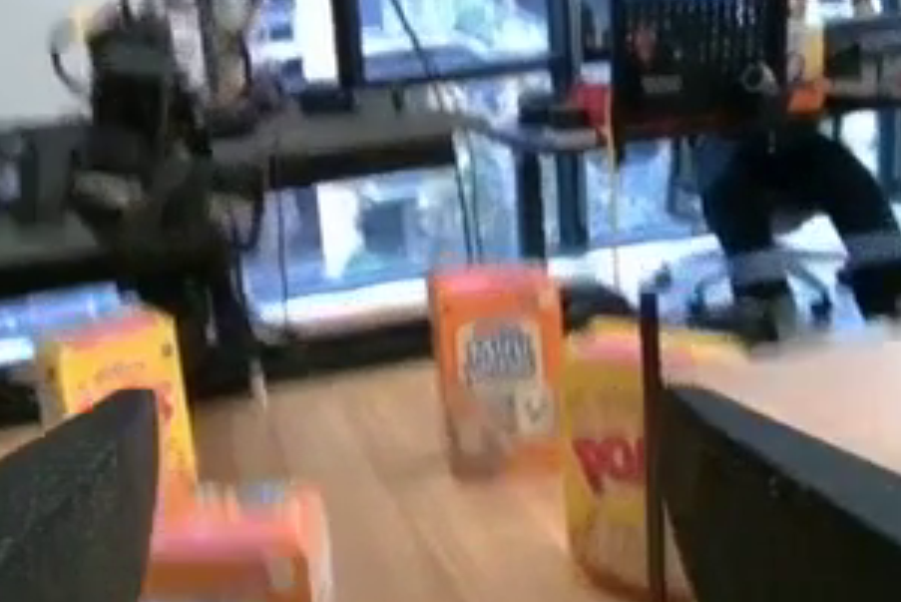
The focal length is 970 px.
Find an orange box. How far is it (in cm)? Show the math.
Position in the image: (492, 301)
Edge pixels: (495, 268), (495, 471)
Apparent size = 471 − 268 = 203 px
Real size ≈ 12.7 cm
Distance from the camera = focal length × real size / apparent size = 970 × 12.7 / 203 = 60.7 cm
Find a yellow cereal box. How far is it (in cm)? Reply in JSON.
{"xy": [112, 357], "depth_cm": 54.3}
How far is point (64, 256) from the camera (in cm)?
111.8
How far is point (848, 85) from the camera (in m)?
2.55
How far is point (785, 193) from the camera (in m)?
2.71
